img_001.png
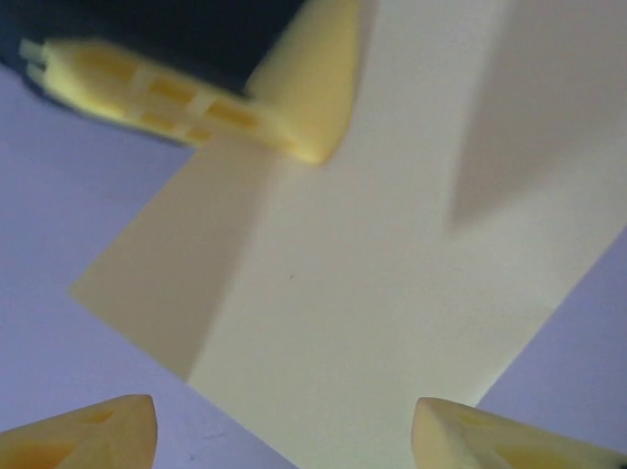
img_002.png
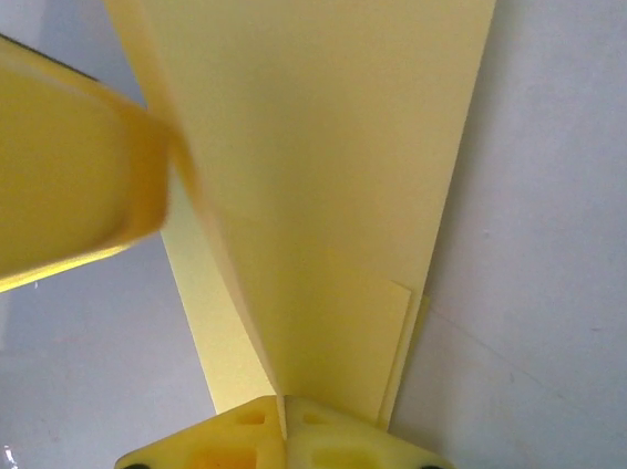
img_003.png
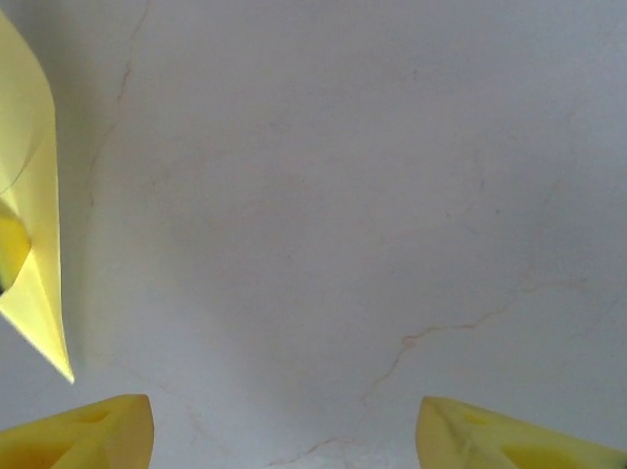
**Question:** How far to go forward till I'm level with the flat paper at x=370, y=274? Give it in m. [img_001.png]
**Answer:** about 0.052 m

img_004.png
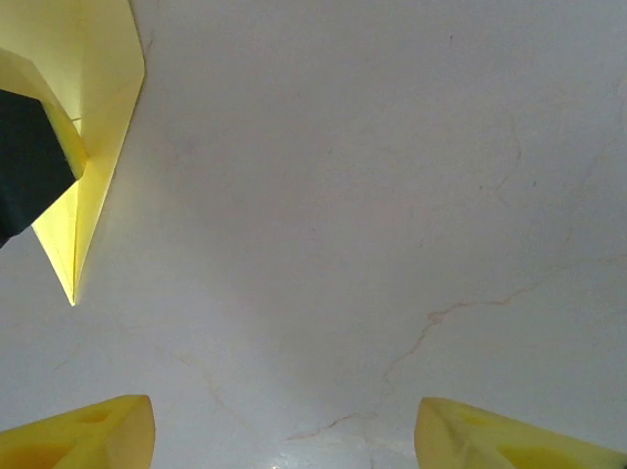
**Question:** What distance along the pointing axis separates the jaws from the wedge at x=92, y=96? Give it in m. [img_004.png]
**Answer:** about 0.160 m

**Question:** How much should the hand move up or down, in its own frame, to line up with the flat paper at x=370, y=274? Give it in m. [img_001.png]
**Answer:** up: 0.007 m

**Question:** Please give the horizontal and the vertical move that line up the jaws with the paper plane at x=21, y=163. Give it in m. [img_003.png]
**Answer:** left: 0.136 m / up: 0.018 m

